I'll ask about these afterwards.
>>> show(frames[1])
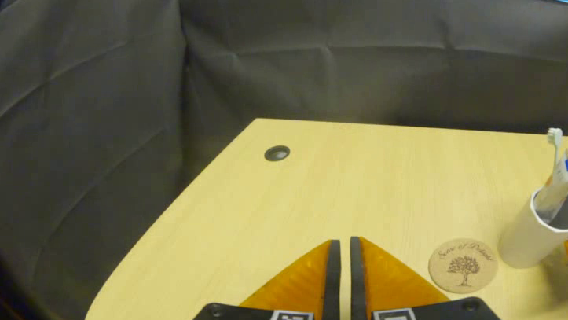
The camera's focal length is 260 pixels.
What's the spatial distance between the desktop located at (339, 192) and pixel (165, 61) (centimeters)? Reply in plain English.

distance from the desktop located at (339, 192) to pixel (165, 61) is roughly 80.6 centimeters

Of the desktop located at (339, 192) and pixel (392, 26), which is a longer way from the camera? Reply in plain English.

Between the desktop located at (339, 192) and pixel (392, 26), the greater distance from the camera belongs to pixel (392, 26).

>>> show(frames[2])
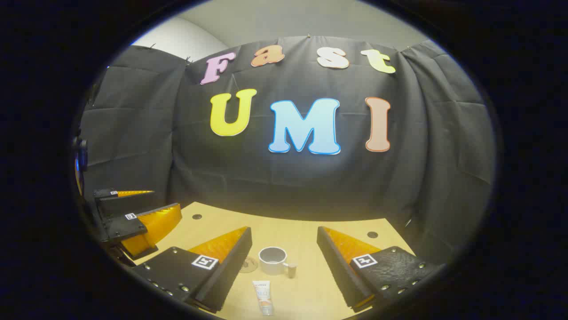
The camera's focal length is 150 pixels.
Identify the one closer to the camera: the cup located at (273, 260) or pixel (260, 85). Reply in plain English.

Checking the cup located at (273, 260) against pixel (260, 85), the one with less depth is the cup located at (273, 260).

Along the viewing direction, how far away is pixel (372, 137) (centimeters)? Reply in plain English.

Measured from the camera, pixel (372, 137) is 57.0 centimeters away.

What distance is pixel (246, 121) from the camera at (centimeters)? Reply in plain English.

From the viewpoint of this photo, pixel (246, 121) is 73.4 centimeters away.

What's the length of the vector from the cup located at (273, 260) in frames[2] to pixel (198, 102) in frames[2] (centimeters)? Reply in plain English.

As the crow flies, the cup located at (273, 260) in frames[2] to pixel (198, 102) in frames[2] is 113.9 centimeters.

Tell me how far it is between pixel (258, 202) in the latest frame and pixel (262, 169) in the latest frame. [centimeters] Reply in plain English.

Pixel (258, 202) in the latest frame and pixel (262, 169) in the latest frame are 21.6 centimeters apart.

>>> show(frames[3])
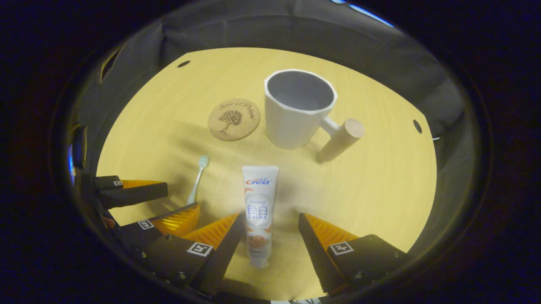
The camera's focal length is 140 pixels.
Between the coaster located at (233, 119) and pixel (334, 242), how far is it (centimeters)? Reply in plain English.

Pixel (334, 242) and the coaster located at (233, 119) are 24.8 centimeters apart.

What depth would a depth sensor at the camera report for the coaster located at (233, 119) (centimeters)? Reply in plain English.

The distance between the lens and the coaster located at (233, 119) is 23.3 centimeters.

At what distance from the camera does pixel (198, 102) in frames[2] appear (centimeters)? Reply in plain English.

Judging by eye, pixel (198, 102) in frames[2] is 80.7 centimeters from the camera.

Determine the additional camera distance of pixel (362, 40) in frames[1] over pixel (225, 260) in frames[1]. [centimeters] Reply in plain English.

Pixel (362, 40) in frames[1] is farther from the camera than pixel (225, 260) in frames[1] by 24.5 centimeters.

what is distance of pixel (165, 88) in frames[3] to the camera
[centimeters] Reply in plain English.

The distance from the camera to pixel (165, 88) in frames[3] is 26.9 centimeters.

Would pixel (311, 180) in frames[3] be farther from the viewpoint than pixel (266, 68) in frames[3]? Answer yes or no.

No.

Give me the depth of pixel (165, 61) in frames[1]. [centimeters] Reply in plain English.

Pixel (165, 61) in frames[1] has a depth from the camera of 78.2 centimeters.

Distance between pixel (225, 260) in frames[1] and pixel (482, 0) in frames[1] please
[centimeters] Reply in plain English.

The segment joining pixel (225, 260) in frames[1] and pixel (482, 0) in frames[1] has a length of 78.7 centimeters.

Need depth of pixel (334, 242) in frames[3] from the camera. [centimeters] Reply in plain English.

Pixel (334, 242) in frames[3] has a depth from the camera of 8.6 centimeters.

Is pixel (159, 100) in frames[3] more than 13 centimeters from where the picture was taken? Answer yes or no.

Yes.

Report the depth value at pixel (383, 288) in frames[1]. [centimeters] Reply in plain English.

The photo places pixel (383, 288) in frames[1] at a depth of 8.9 centimeters.

